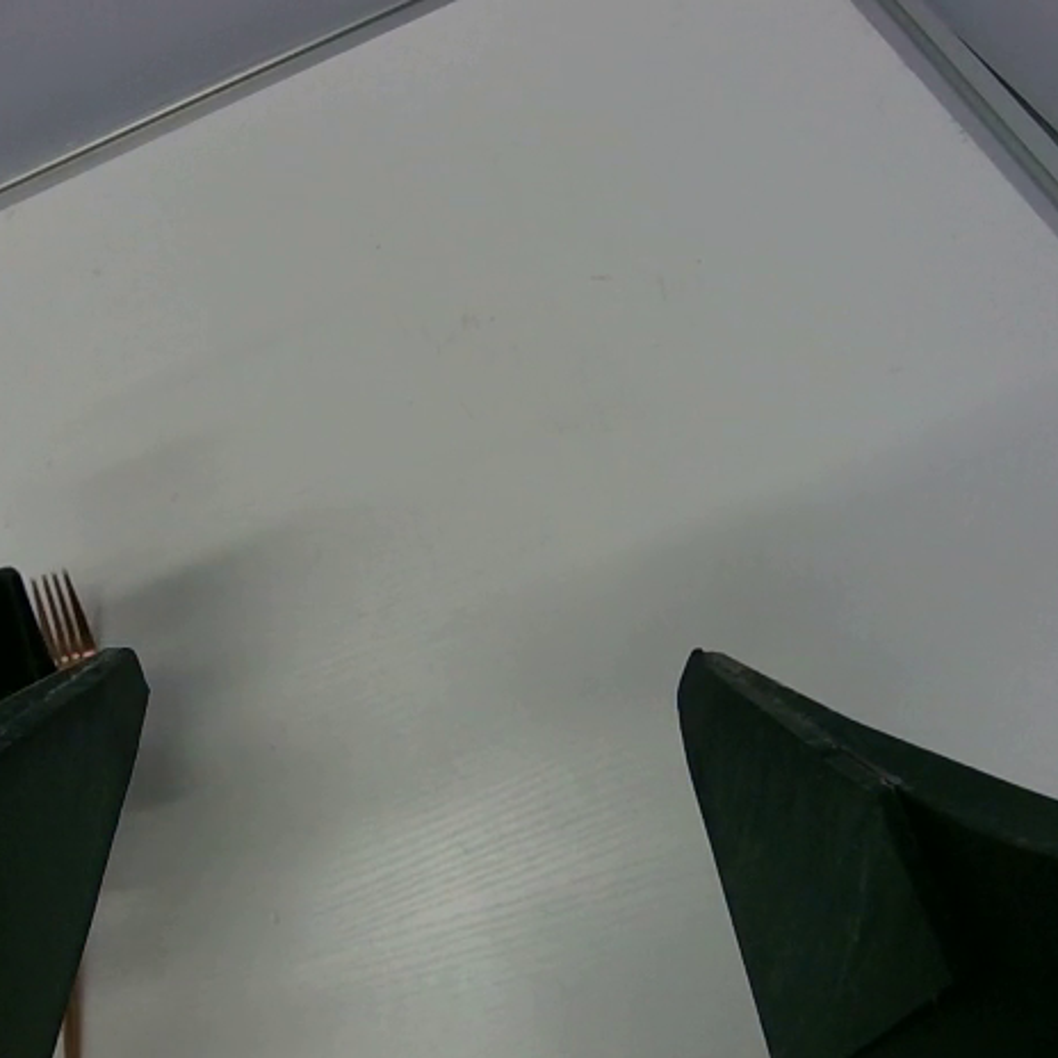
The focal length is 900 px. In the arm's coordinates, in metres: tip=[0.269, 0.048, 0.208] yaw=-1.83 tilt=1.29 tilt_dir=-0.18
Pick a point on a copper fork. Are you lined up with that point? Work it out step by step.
Copper fork: at (60, 614)
Spot straight below the gripper: (565, 824)
Offset right in the image ≈ -0.234 m
Offset up in the image ≈ 0.106 m
Image right, in the arm's axes = (cos(yaw), sin(yaw)) = (cos(-1.83), sin(-1.83)) = (-0.256, -0.967)
Image up, in the arm's axes = (-sin(yaw), cos(yaw)) = (0.967, -0.256)
Move = offset right · image right + offset up · image up = -0.234 · (-0.256, -0.967) + 0.106 · (0.967, -0.256) = (0.162, 0.199) m
New position = tip + move = (0.269, 0.048) + (0.162, 0.199) = (0.431, 0.247) m
Length of the move = √(0.162² + 0.199²) = 0.257 m
Lined up (within 0.02 m)? 0.257 ≥ 0.02, so no
